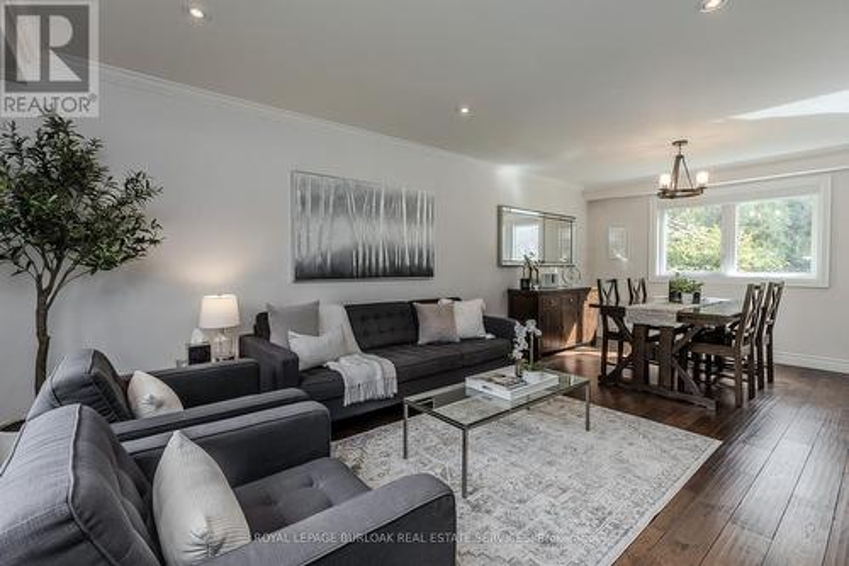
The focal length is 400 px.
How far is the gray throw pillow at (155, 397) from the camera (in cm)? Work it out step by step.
Endpoints: (128, 399), (180, 400)
Physical size ≈ 23.2 cm
Apparent size = √((180 - 128)² + (400 - 399)²) = 52 px
Distance from the camera = focal length × physical size / apparent size = 400 × 23.2 / 52 = 178.5 cm
